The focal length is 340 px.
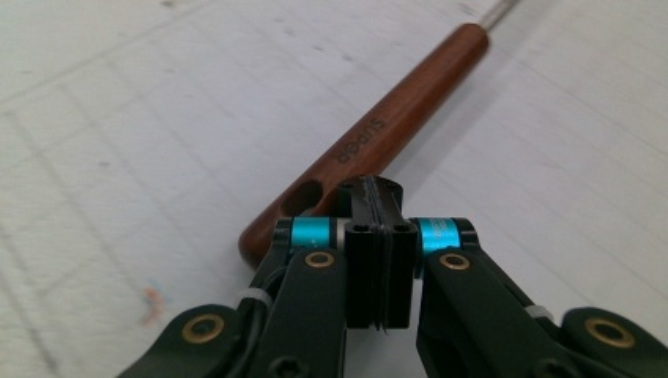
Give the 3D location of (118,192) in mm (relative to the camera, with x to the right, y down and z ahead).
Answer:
(-74, 1, 117)

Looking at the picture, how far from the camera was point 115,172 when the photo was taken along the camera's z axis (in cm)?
12.1

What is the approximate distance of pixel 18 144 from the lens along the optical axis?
124 millimetres

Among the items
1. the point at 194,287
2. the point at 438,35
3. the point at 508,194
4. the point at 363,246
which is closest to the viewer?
the point at 363,246

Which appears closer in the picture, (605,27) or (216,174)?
(216,174)

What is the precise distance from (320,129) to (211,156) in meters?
0.042

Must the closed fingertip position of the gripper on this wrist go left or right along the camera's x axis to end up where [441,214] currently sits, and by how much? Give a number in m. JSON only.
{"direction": "right", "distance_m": 0.029}

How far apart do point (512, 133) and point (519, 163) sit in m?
0.014

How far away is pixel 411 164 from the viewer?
0.130 meters

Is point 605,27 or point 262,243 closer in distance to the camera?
point 262,243

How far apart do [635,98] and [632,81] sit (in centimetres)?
1.1

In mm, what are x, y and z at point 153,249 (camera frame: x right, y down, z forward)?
(-58, 20, 110)

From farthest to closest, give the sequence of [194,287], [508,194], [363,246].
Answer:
[508,194]
[194,287]
[363,246]

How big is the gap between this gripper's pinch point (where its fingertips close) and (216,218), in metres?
0.049

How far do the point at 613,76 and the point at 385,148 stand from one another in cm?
13.6

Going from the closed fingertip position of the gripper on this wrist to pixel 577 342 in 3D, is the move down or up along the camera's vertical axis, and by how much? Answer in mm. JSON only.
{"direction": "down", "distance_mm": 16}

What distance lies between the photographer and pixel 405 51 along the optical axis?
158 mm

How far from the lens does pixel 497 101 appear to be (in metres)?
0.147

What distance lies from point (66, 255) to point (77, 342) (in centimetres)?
2.7

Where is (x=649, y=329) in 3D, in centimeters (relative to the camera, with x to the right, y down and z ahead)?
(10.0, 4.5, 10.8)

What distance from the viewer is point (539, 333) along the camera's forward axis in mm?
52

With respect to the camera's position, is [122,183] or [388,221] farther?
[122,183]

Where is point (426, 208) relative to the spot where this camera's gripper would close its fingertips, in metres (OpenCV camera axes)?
(0.023, 0.000, 0.008)

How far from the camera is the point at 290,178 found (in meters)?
0.124

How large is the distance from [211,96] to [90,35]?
0.067m

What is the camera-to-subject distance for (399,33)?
0.162 m

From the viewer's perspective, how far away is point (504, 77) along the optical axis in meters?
0.154
